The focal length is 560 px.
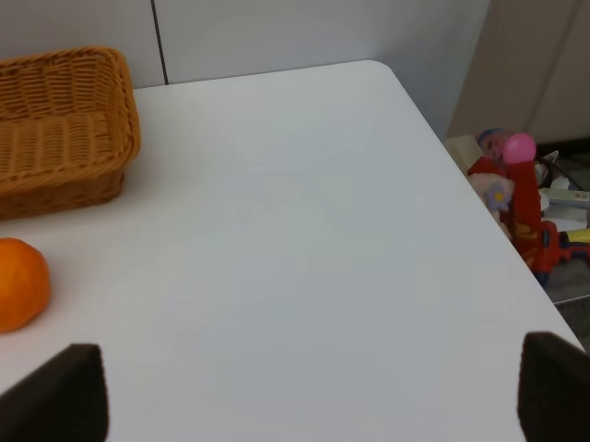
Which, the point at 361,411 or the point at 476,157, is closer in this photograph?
the point at 361,411

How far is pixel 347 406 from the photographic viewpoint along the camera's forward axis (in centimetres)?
39.8

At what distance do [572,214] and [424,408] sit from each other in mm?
1080

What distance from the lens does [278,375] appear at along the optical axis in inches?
16.29

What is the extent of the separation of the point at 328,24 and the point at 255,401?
467 millimetres

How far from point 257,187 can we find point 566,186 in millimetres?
1050

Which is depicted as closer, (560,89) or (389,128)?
(389,128)

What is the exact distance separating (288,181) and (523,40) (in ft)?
2.778

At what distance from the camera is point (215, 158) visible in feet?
1.931

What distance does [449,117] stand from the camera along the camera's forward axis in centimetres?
85.7

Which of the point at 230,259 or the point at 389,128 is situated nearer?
the point at 230,259

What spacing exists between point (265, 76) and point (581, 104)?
0.984 m

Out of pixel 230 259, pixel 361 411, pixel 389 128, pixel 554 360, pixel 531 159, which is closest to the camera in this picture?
pixel 554 360

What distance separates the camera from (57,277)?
0.476m

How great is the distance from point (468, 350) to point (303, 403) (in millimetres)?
134

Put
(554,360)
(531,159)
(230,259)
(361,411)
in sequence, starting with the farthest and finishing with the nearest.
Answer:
(531,159)
(230,259)
(361,411)
(554,360)

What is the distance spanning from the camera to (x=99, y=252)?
0.497m

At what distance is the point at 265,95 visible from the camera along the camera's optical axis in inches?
26.50

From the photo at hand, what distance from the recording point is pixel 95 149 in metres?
0.567

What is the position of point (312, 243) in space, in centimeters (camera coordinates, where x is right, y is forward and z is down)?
(1.6, 50.6, 2.0)

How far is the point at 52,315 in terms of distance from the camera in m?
0.449

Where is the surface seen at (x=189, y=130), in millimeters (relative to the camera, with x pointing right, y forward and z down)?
(-117, 624, -101)

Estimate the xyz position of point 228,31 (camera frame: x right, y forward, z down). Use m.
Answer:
(-0.077, 0.653, -0.219)
